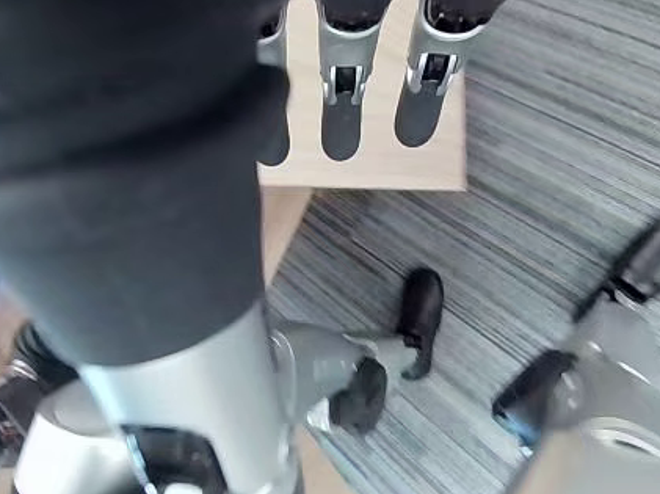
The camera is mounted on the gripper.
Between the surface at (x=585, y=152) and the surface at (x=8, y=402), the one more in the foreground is the surface at (x=8, y=402).
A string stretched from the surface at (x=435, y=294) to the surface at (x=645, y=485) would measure 53.8 centimeters.
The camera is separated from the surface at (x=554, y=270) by 69.3 centimeters.
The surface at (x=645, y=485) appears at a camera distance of 22.7 centimeters.
